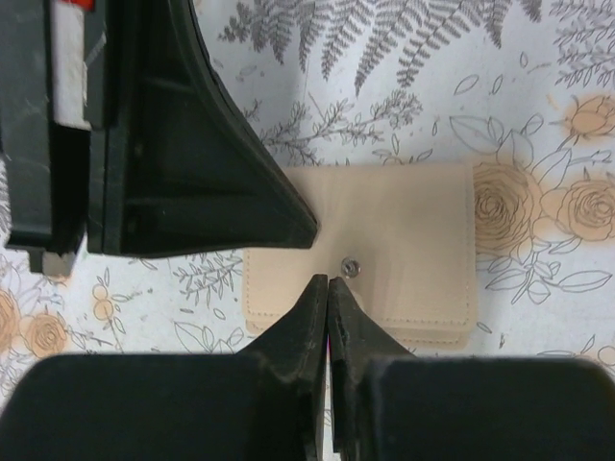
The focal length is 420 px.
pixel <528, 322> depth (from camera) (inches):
7
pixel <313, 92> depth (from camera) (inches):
8
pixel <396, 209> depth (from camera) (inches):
7
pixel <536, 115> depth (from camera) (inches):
7
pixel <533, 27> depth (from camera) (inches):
7
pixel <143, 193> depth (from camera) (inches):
6
